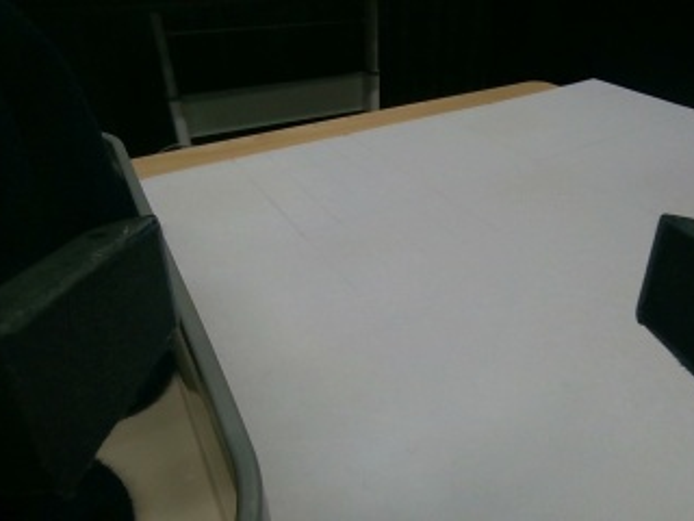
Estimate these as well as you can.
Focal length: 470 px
Camera-wise, pixel column 317, row 183 or pixel column 643, row 250, which is closer? Format: JSON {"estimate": "pixel column 643, row 250"}
How far from the camera would you say pixel column 328, row 77 is (mm)? Format: JSON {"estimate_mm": 1880}
What depth would a depth sensor at the camera report for pixel column 571, row 87 (mm)? Format: JSON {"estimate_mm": 621}
I'd like to know which is nearer the camera: pixel column 649, row 385 or pixel column 148, row 118. Format: JSON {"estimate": "pixel column 649, row 385"}
